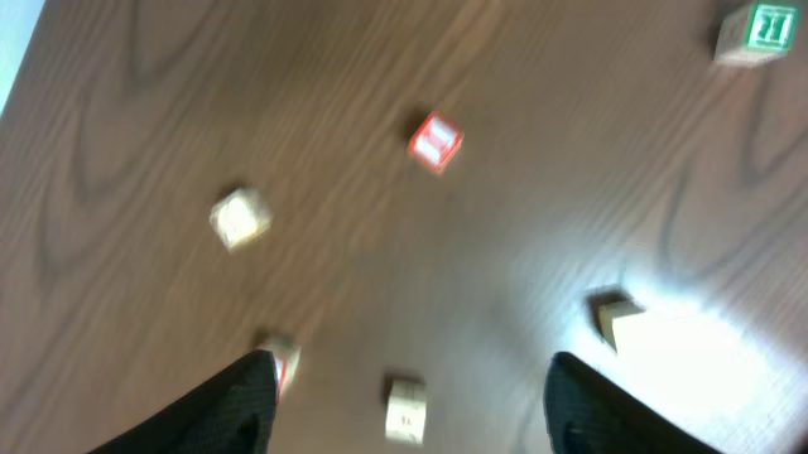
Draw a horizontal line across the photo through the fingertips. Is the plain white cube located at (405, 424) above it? No.
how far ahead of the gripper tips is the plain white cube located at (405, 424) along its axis Estimated 15.5 cm.
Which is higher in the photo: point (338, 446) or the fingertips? In the photo, the fingertips appear higher than point (338, 446).
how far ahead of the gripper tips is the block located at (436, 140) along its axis Estimated 22.8 cm.
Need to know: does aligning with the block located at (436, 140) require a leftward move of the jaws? no
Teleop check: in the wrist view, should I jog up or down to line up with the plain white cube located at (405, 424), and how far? You need 21.6 cm down.
